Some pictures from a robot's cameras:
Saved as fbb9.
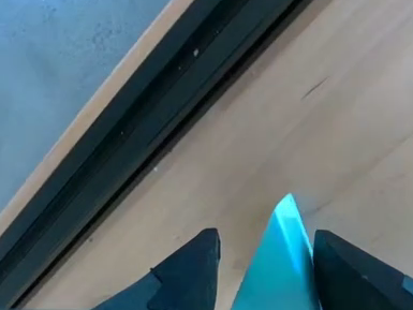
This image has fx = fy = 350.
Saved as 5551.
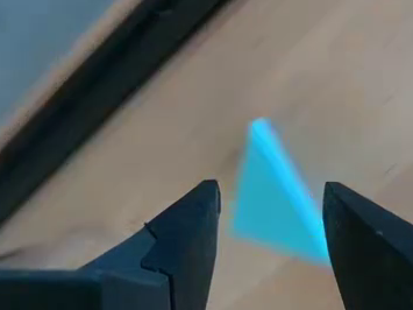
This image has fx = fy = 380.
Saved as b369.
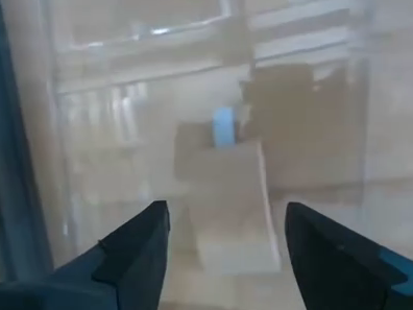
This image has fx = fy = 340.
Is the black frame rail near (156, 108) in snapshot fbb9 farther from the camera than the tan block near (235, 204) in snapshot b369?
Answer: No
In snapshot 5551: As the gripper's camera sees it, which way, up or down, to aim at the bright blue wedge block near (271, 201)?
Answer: Down
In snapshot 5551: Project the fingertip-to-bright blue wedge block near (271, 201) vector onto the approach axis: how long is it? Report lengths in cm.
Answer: 3.6 cm
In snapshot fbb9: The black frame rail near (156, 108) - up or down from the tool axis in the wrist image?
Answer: Up
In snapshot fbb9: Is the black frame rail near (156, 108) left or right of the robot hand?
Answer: Left
